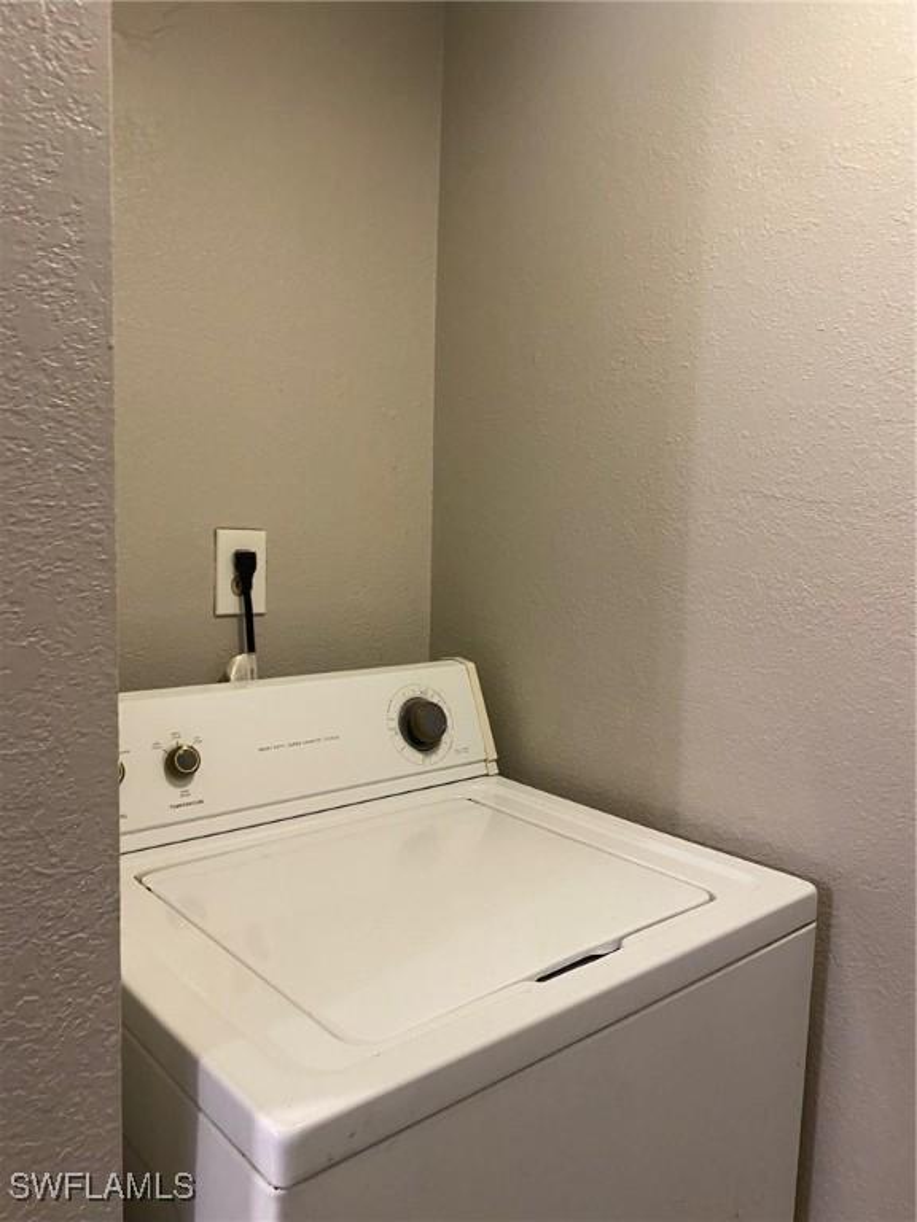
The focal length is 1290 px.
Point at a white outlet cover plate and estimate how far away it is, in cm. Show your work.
Location: (228, 570)
Opposite edges: (236, 614), (241, 530)
Size in the image = √((241 − 236)² + (614 − 530)²) = 84 px
Physical size ≈ 11.9 cm
Distance from the camera = focal length × physical size / size in the image = 1290 × 11.9 / 84 = 182.8 cm
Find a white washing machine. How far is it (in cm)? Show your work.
Location: (437, 976)
Opposite edges: (126, 852), (799, 1109)
Size in the image = √((799 − 126)² + (1109 − 852)²) = 720 px
Physical size ≈ 71.9 cm
Distance from the camera = focal length × physical size / size in the image = 1290 × 71.9 / 720 = 128.8 cm
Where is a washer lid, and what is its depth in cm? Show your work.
Location: (414, 909)
Opposite edges: (156, 895), (706, 895)
Size in the image = 706 − 156 = 550 px
Physical size ≈ 57.8 cm
Distance from the camera = focal length × physical size / size in the image = 1290 × 57.8 / 550 = 135.6 cm
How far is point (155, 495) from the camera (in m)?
1.738
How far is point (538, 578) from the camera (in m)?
1.844
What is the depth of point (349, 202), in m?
1.902
